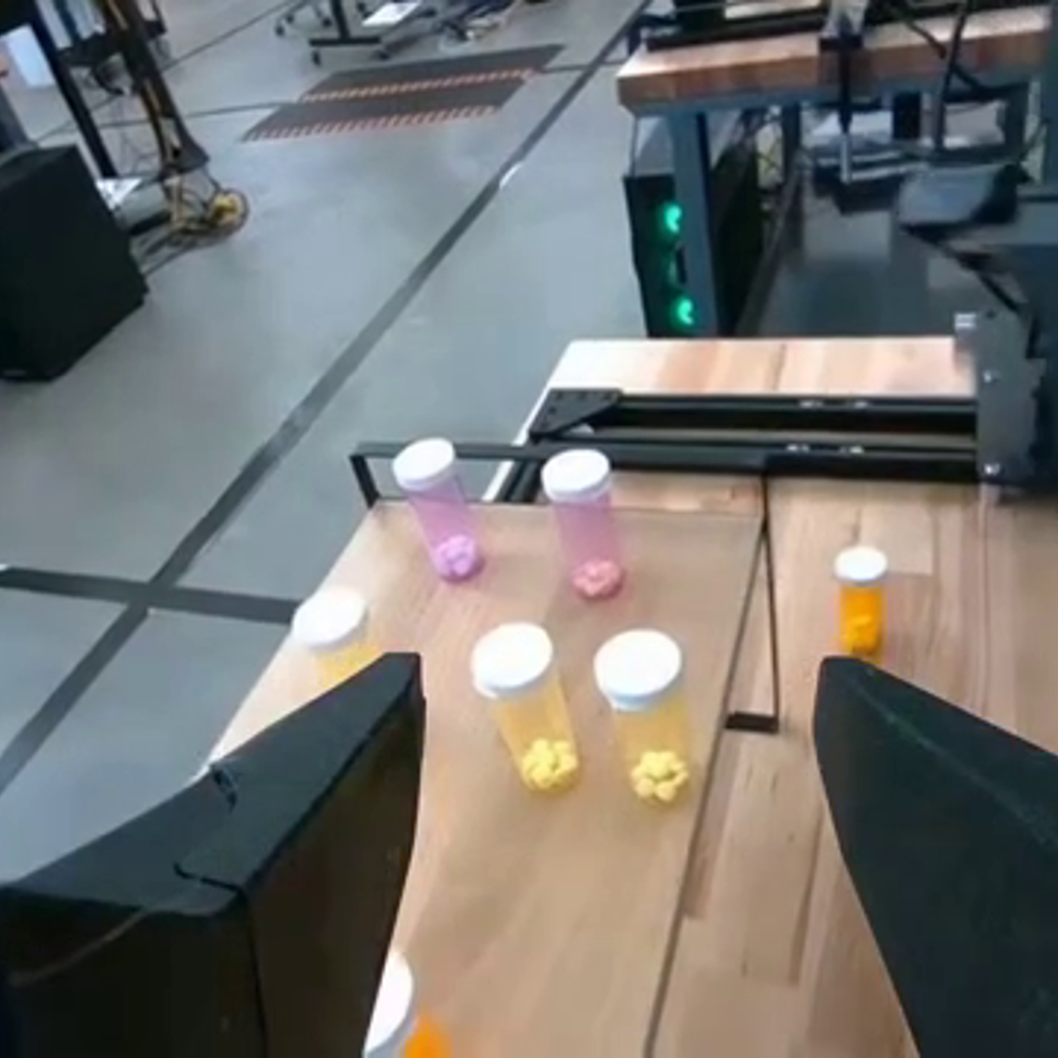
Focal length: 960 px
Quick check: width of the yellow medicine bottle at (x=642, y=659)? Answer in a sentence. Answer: That'd be about 0.9 in.
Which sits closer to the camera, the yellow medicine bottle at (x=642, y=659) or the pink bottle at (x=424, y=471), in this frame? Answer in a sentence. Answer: The yellow medicine bottle is nearer the lens.
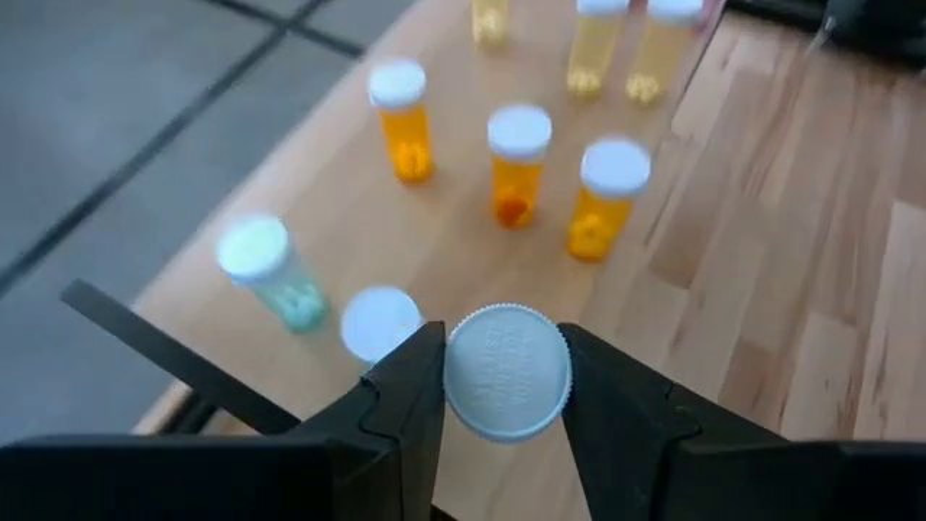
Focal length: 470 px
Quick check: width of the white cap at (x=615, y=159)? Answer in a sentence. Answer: That'd be about 1.0 in.
